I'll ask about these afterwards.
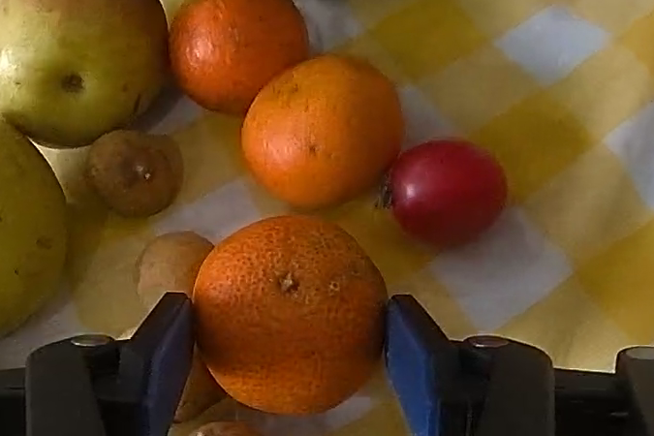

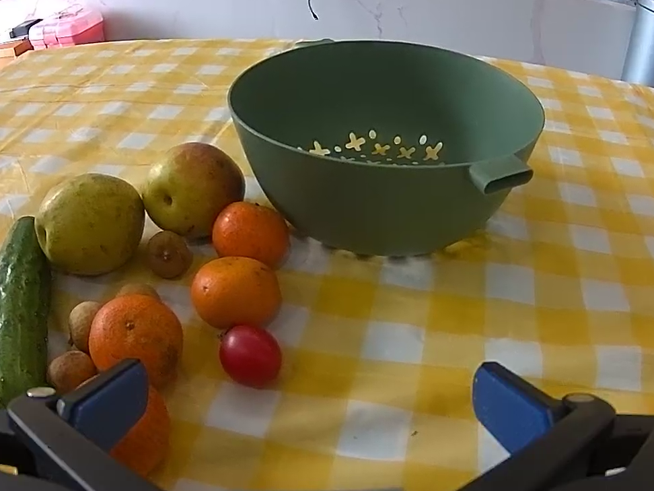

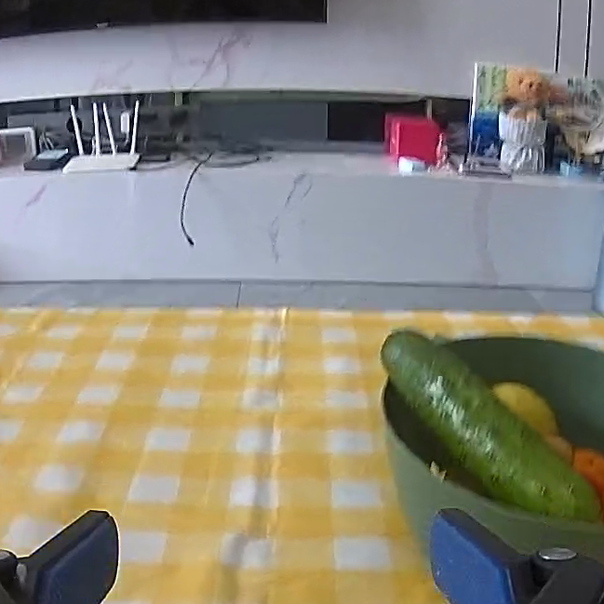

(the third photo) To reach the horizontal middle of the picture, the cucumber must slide left.
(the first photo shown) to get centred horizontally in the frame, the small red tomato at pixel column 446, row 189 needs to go left.
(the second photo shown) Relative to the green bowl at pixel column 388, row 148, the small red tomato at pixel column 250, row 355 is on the left in the image.
